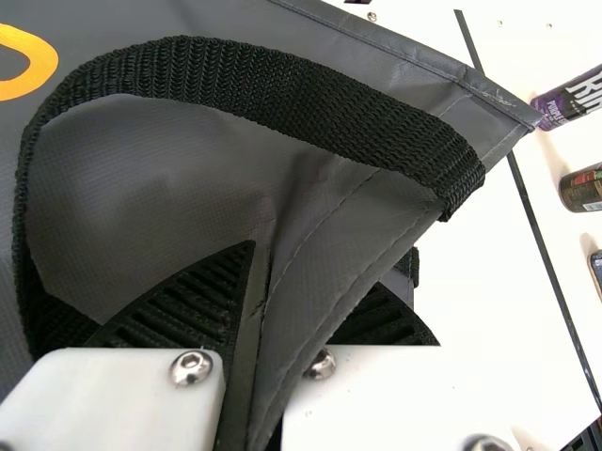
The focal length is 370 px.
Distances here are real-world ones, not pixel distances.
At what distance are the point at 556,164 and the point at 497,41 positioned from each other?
0.689 ft

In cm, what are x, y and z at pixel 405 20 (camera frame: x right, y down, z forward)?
(13.9, -26.5, 48.3)

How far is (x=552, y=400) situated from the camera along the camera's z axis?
1.507 feet

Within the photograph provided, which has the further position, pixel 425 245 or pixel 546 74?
pixel 546 74

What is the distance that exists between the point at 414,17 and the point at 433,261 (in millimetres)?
329

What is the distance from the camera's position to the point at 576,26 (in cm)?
66.6

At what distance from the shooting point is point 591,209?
20.59 inches

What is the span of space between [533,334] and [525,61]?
16.46 inches

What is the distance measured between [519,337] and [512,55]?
0.422m

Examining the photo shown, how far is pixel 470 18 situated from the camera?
21.31 inches

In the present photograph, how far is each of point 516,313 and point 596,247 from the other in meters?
0.221

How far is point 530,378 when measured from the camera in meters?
0.451

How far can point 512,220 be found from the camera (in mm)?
494

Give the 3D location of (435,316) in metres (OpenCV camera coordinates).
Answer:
(0.150, 0.108, 0.409)

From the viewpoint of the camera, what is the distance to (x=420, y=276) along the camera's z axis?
41.1cm

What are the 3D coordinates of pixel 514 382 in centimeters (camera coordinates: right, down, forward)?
(25.7, 19.7, 43.8)

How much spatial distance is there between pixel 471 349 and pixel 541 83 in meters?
0.447

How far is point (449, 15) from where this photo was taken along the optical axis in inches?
20.54

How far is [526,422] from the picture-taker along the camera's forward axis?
434 mm
